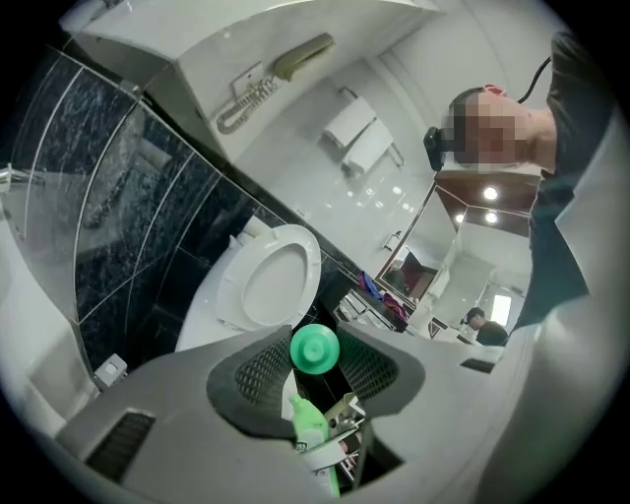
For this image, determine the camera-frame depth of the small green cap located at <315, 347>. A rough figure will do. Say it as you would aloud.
Ninety-four millimetres.
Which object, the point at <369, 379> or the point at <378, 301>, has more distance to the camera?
The point at <378, 301>.
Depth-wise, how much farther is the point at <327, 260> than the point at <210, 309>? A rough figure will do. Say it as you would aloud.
Four hundred forty-two millimetres.
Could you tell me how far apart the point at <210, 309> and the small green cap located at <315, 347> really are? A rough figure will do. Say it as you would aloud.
Five hundred forty-one millimetres.
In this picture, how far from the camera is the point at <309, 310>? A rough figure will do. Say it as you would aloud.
Nine hundred fifty-nine millimetres.
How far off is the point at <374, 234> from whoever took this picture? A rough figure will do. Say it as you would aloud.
Nine hundred seventy-five millimetres.
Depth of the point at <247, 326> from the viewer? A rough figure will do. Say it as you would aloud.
Four hundred sixty-nine millimetres.
